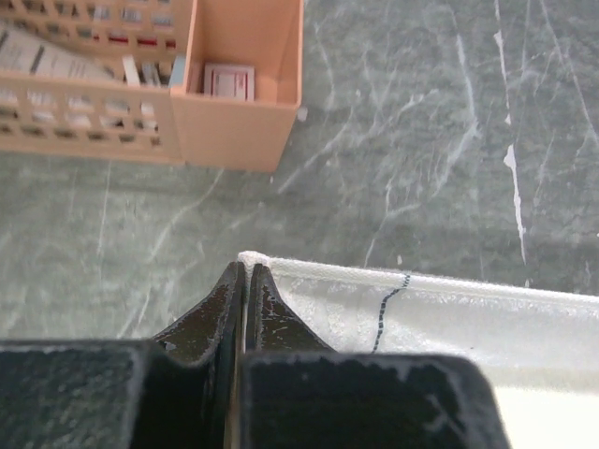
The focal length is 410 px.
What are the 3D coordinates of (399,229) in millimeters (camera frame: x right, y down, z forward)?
(74, 4, 309)

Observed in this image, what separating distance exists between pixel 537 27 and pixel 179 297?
40.5 centimetres

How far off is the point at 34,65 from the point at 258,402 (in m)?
0.304

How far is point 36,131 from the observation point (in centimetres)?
25.0

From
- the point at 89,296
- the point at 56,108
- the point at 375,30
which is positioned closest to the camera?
the point at 56,108

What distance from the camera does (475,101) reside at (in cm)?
35.7

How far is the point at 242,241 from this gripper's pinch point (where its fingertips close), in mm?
137

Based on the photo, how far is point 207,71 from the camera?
295 millimetres

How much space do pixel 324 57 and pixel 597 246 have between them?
0.878 feet

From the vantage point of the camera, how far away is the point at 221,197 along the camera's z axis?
0.949 feet

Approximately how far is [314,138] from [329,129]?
0.62 inches

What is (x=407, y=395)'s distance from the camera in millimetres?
32

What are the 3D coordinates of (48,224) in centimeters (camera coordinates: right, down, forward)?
(-17.1, 0.0, 26.0)

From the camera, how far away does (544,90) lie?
375 millimetres

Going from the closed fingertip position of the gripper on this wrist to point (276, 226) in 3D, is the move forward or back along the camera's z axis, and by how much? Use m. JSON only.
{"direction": "forward", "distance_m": 0.143}

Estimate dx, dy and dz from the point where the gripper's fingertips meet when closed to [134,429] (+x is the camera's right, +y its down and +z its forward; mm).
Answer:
(5, -2, -117)

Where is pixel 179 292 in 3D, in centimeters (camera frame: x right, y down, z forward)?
(-8.1, 4.5, 26.5)

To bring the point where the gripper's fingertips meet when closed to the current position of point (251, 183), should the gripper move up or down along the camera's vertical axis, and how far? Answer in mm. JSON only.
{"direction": "up", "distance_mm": 48}

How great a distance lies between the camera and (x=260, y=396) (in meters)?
0.031

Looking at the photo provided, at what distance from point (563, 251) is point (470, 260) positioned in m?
0.081

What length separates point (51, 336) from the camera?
9.53 inches

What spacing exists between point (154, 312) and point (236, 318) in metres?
0.186

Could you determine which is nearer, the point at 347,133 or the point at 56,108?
the point at 56,108

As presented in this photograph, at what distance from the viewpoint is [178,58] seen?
285mm

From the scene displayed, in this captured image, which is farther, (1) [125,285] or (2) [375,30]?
(2) [375,30]

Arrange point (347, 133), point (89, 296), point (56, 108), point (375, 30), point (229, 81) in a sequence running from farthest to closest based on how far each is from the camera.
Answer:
point (375, 30), point (347, 133), point (229, 81), point (89, 296), point (56, 108)

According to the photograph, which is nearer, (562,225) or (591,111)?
(562,225)
